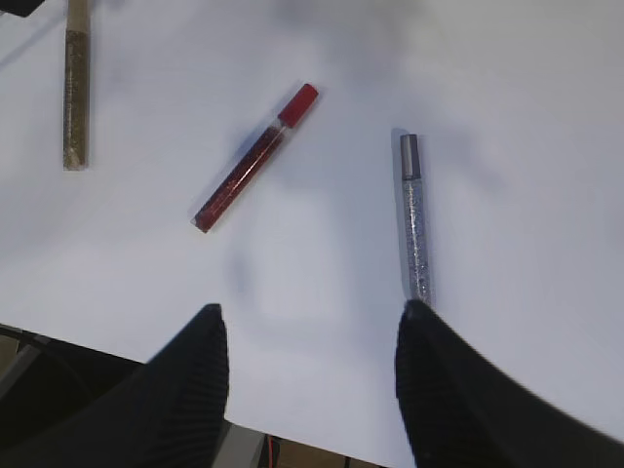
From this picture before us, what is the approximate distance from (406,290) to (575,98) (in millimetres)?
188

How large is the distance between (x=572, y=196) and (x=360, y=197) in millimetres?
156

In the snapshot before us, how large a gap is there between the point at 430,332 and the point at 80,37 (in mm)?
344

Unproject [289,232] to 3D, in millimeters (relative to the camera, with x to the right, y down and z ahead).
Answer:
(-19, 13, 353)

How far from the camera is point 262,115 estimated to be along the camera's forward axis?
0.354 metres

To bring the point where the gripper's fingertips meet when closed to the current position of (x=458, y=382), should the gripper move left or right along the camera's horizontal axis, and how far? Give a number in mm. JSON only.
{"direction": "right", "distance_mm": 26}

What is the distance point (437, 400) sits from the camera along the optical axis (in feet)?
0.294

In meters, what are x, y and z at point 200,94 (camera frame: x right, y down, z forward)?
(-0.084, -0.089, 0.354)

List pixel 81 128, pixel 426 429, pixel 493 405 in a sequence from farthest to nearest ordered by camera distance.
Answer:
pixel 81 128, pixel 426 429, pixel 493 405

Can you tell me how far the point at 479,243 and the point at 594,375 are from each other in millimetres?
128

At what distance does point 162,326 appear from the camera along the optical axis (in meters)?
0.352

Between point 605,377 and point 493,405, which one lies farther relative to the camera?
point 605,377

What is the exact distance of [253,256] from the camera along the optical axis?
0.353 m

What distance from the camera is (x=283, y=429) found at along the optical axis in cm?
35.2

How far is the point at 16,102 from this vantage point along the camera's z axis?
13.88 inches

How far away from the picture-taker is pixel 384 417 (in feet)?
1.156

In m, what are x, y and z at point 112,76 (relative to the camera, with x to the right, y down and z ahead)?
(-0.148, -0.102, 0.353)

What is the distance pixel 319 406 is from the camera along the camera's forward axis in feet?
1.156

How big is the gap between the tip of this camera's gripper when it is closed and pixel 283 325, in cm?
23.9

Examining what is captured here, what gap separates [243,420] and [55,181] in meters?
0.222

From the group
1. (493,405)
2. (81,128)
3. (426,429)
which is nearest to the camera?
(493,405)

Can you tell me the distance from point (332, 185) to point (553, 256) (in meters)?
0.170

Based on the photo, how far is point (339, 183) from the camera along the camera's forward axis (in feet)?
1.161

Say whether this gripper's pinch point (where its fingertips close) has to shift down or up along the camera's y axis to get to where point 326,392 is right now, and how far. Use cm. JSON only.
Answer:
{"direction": "down", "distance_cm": 10.5}

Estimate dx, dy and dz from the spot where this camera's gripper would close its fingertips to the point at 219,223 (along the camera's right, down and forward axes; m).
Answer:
(-0.068, -0.019, 0.232)

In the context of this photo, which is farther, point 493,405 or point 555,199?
point 555,199
